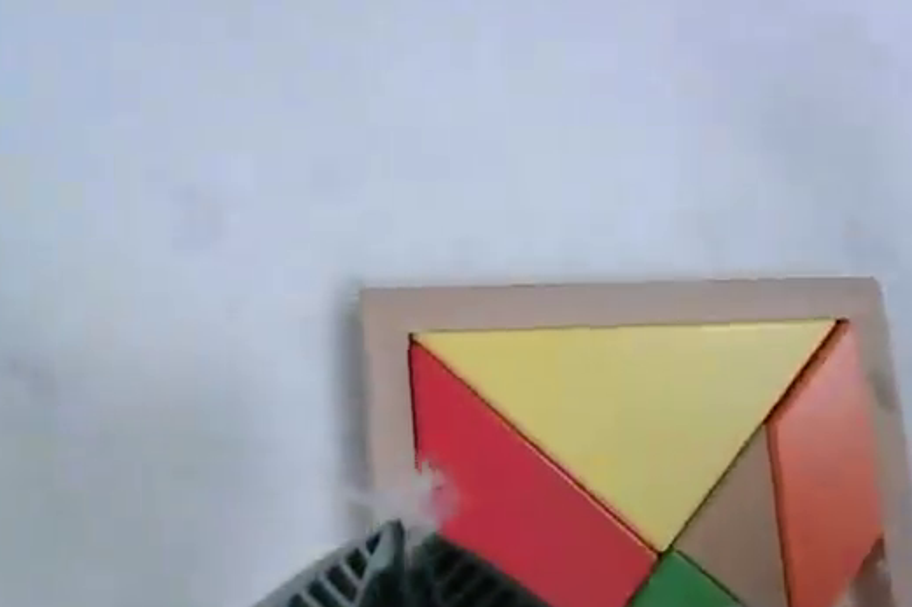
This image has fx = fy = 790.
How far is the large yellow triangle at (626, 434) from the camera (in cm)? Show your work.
Actual span ≈ 4.1 cm
Endpoints: (623, 325), (630, 524)
Span in the image = √((630 - 623)² + (524 - 325)²) = 199 px
Depth = focal length · actual span / span in the image = 790 · 4.1 / 199 = 16.3 cm
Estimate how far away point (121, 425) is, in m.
0.156
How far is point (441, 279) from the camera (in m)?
0.171
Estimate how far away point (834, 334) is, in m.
0.171
